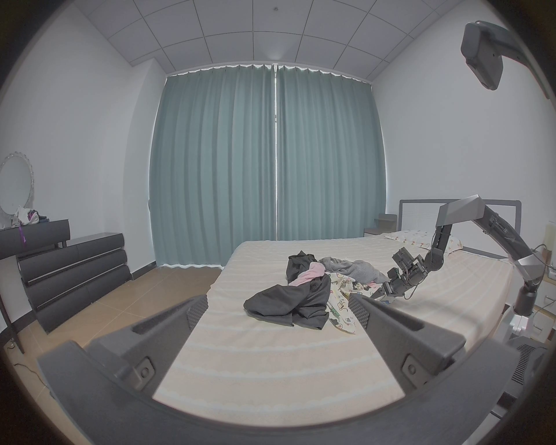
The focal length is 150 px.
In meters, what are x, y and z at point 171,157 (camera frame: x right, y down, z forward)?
(-1.356, -0.835, 1.590)

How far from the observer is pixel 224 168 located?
5.500ft

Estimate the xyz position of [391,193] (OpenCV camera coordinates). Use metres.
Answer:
(1.622, -0.408, 1.785)

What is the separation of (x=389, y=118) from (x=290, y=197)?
6.241 ft

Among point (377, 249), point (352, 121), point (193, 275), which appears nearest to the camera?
point (377, 249)

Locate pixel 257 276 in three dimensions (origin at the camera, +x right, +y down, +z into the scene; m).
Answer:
(-0.098, 0.274, 0.727)

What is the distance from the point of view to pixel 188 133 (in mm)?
1577

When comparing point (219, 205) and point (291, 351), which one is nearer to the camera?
point (291, 351)

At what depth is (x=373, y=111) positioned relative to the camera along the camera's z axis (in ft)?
5.774

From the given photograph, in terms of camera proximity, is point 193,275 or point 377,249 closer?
point 377,249

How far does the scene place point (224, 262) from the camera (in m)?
1.795

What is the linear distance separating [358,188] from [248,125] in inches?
64.68

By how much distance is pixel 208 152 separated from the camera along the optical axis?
1639mm

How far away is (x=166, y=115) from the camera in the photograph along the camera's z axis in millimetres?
1501

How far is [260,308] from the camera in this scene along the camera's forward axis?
0.429 m

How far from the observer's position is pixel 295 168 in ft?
5.724

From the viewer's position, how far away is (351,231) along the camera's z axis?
190.4 cm

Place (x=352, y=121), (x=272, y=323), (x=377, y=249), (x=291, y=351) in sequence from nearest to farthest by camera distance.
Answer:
1. (x=291, y=351)
2. (x=272, y=323)
3. (x=377, y=249)
4. (x=352, y=121)

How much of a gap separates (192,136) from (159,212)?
106.2 centimetres

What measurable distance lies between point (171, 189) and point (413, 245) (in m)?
2.719

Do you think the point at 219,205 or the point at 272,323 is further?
the point at 219,205

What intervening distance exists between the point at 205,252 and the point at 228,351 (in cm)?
169.9

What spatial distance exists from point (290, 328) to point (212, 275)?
58.84 inches
